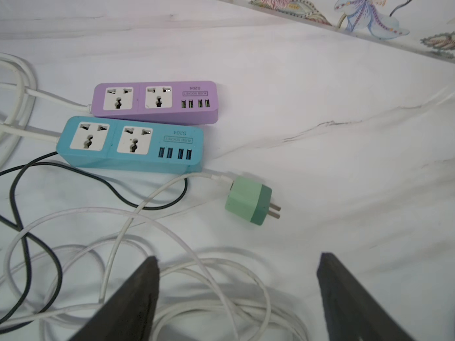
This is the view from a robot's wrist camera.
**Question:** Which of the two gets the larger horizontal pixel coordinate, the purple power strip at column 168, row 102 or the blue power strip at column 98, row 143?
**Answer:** The purple power strip

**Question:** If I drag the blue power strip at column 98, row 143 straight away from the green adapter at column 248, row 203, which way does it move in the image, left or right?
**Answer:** Left

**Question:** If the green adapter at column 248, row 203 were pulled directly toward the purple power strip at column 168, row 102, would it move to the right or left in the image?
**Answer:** Left

